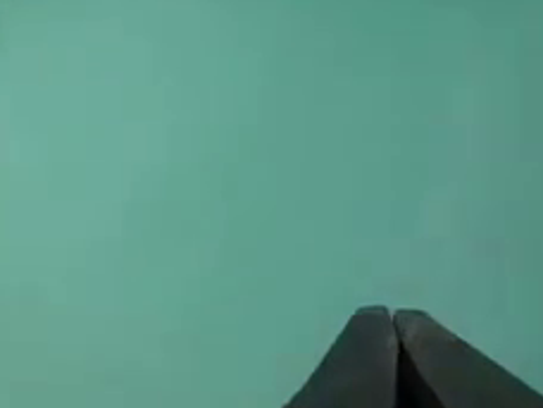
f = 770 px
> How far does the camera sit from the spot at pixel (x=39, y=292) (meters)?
0.176 m
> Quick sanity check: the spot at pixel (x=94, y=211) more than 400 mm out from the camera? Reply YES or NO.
NO
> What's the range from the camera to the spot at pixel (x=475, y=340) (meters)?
0.138 m
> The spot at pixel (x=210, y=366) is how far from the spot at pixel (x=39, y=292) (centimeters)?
4.7 cm
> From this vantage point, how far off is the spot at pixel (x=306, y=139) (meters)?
0.170 m
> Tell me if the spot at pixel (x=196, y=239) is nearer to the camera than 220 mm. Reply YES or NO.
YES
